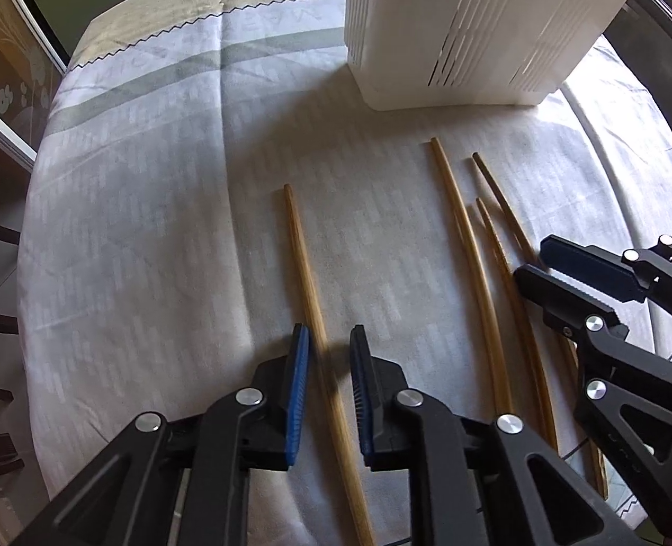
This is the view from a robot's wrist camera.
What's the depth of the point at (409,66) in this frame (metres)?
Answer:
Close to 0.12 m.
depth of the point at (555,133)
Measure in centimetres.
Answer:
It's 16 cm away.
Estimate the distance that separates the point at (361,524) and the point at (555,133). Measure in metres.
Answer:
Around 0.25 m, point to point.
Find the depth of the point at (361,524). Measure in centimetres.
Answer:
11 cm, roughly.
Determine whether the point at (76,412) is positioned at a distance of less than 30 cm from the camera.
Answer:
yes
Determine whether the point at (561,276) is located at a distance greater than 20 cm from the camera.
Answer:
no
